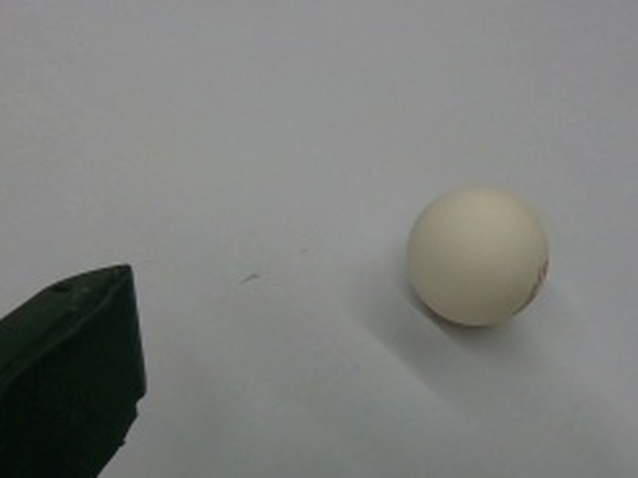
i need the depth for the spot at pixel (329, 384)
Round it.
6 in
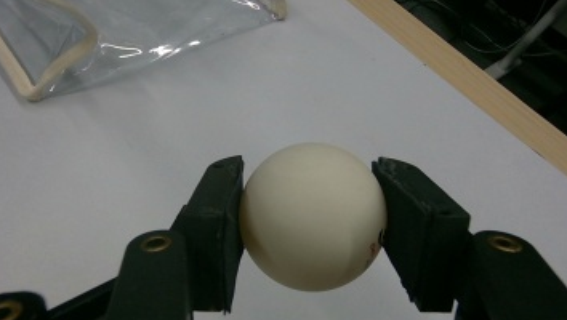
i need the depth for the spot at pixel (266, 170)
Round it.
4 in
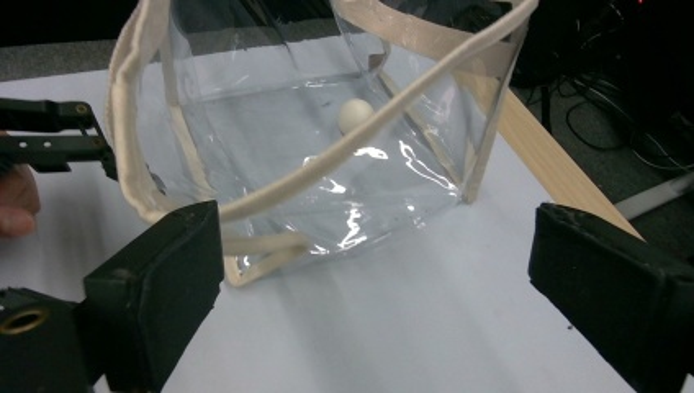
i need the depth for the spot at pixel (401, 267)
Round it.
12 in
